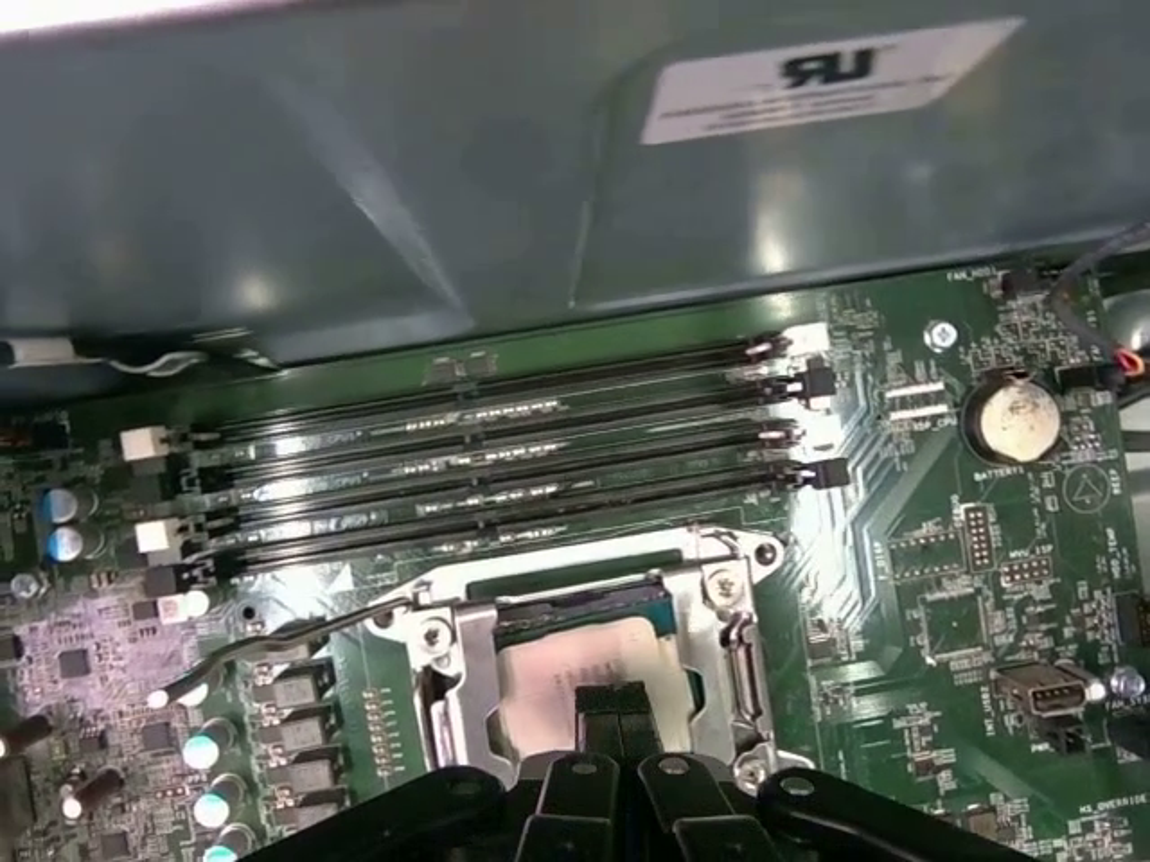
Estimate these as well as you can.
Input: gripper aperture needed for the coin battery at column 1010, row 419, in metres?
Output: about 0.023 m
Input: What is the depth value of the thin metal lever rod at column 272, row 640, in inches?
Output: about 6.5 in
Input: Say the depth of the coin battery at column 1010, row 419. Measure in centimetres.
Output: about 17.2 cm
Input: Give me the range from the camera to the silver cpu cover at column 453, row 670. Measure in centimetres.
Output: about 16.9 cm
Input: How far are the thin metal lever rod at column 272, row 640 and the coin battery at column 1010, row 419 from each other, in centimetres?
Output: about 18.4 cm
